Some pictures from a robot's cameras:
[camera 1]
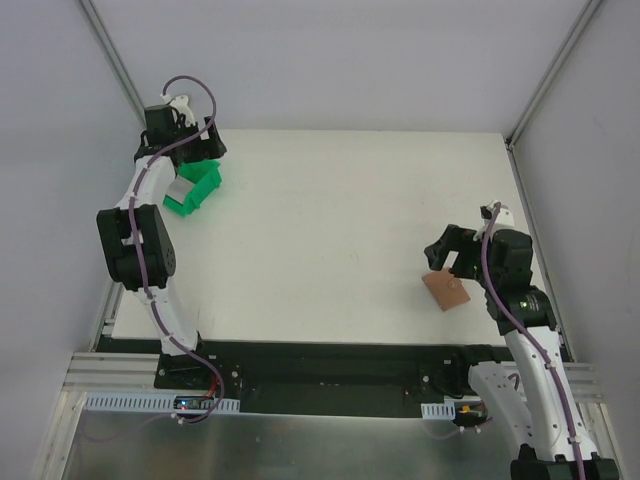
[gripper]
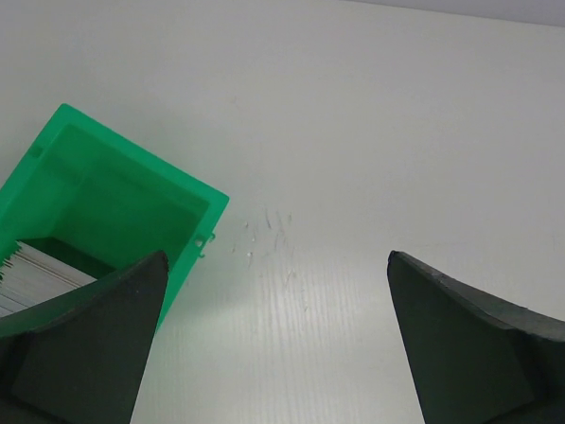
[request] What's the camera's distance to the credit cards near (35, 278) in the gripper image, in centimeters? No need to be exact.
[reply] 23 centimetres.
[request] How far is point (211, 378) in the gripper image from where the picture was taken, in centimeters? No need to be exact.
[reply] 30 centimetres.
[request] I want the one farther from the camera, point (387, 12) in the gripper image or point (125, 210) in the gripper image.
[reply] Point (387, 12) in the gripper image.
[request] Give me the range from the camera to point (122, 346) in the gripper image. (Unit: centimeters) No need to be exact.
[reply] 11 centimetres.
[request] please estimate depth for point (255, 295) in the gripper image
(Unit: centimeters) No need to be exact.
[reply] 32 centimetres.
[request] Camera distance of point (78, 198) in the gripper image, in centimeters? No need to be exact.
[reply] 29 centimetres.
